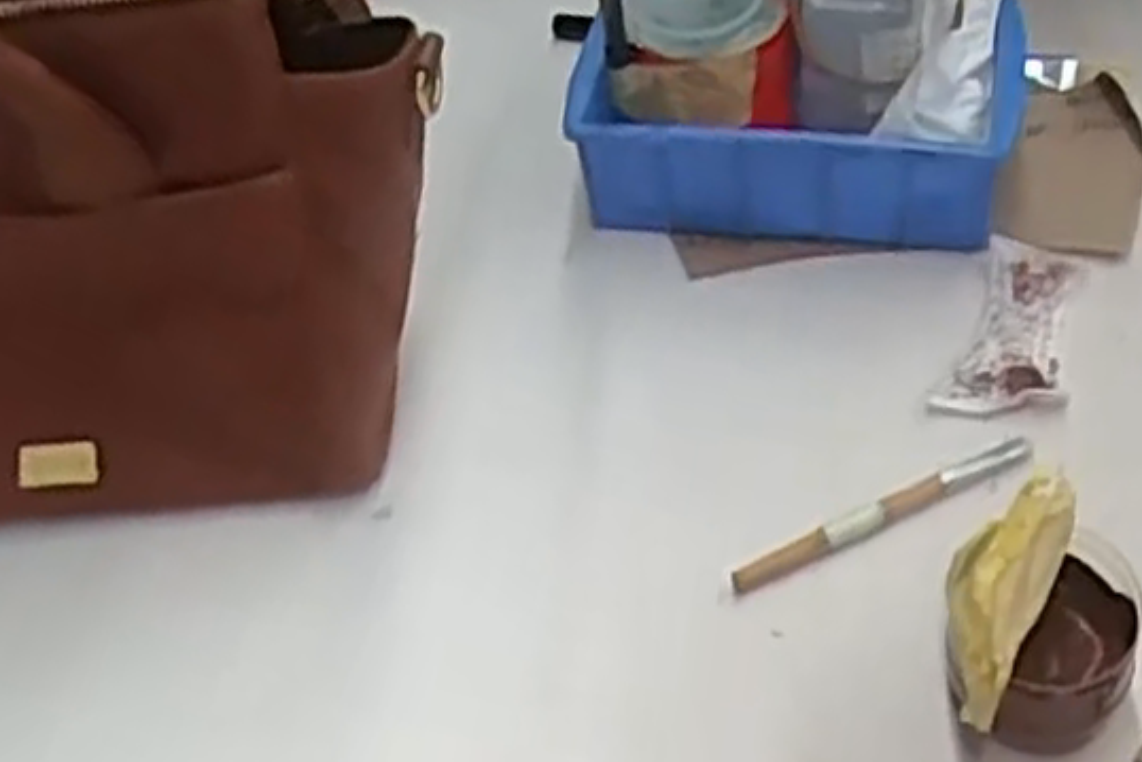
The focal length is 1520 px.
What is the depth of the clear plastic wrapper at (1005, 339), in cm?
64.3
